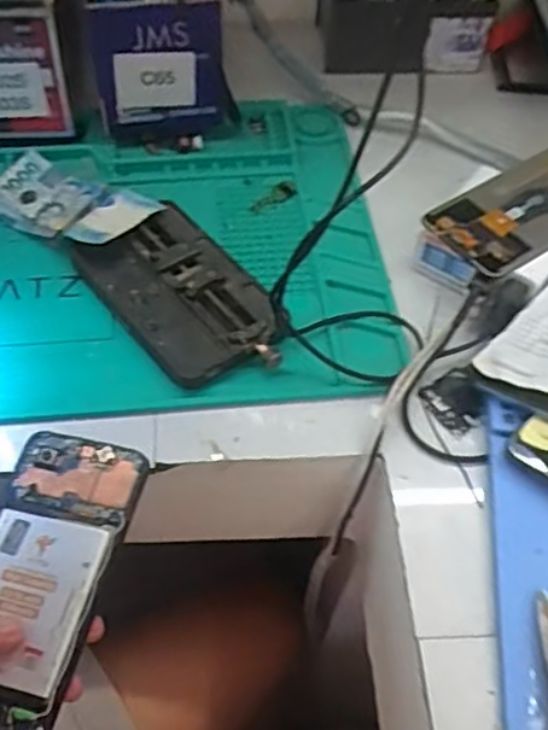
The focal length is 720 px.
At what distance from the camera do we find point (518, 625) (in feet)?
1.219

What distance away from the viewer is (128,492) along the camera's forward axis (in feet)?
1.274

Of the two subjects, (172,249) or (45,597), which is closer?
(45,597)

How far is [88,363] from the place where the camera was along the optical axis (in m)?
0.470

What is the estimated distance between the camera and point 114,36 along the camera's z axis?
1.869 feet

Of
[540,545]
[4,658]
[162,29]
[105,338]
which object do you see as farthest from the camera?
[162,29]

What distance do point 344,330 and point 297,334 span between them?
0.042 m

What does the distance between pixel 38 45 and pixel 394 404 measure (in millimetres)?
362

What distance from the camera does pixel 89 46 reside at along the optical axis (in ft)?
1.900

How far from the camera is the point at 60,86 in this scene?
22.27 inches

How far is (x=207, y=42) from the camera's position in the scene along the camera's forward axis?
0.556 metres

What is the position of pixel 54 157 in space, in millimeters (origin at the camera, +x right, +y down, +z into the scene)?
(-172, -160, 582)

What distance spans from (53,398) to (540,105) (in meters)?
0.535

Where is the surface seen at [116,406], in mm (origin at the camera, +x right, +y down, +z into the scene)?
(-98, 26, 446)

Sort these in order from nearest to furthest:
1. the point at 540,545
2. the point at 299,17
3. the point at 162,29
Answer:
1. the point at 540,545
2. the point at 162,29
3. the point at 299,17

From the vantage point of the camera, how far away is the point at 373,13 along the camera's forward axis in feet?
2.084

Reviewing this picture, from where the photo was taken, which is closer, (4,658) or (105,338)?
(4,658)

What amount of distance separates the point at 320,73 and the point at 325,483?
15.59 inches

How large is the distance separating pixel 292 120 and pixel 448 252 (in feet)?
0.646

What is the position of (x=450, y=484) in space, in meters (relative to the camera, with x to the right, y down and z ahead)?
(0.234, 0.161, 0.962)

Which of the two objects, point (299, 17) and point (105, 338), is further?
point (299, 17)

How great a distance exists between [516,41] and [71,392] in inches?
20.20

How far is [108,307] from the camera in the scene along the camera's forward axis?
1.605 feet
